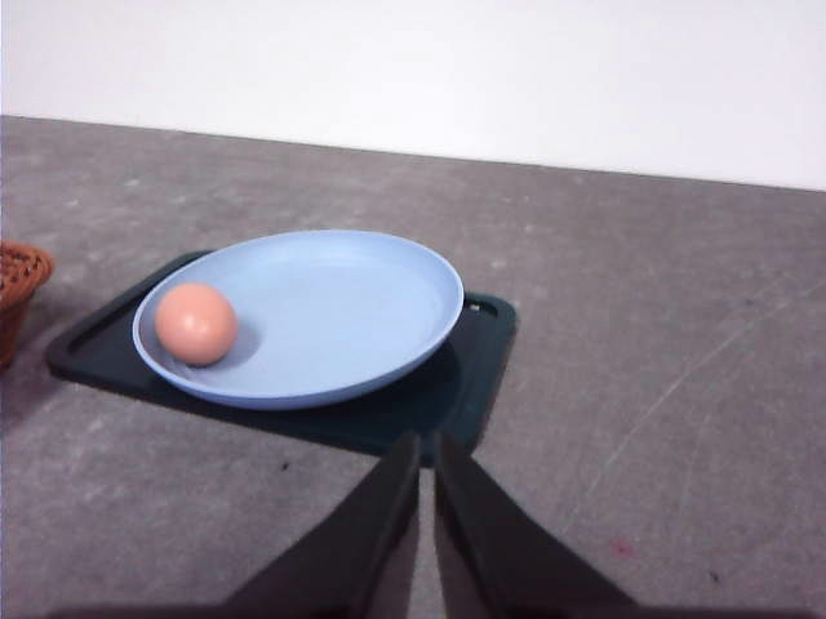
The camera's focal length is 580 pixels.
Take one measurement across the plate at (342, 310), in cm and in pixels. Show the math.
True size ≈ 18.8 cm
Edge pixels: (134, 341), (462, 298)
Size in pixels = sqrt((462 - 134)^2 + (341 - 298)^2) = 331 px
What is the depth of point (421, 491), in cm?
10.9
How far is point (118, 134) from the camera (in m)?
0.780
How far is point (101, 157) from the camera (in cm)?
69.6
